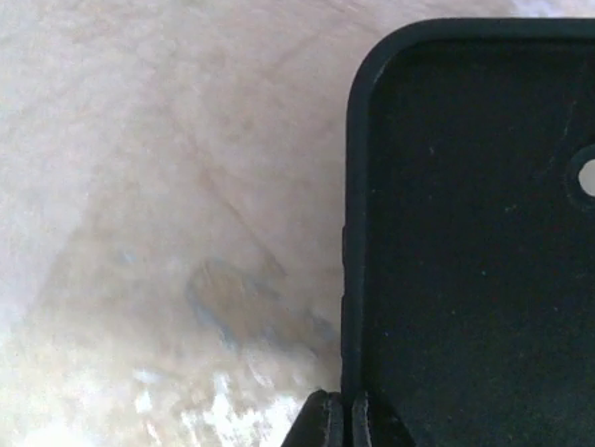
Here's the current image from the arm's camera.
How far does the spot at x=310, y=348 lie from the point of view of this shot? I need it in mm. 110
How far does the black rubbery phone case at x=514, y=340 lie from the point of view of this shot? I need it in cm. 9.2
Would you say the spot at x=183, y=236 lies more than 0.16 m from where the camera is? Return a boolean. false
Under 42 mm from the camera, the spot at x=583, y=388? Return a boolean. false
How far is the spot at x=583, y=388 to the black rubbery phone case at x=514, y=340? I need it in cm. 1.8
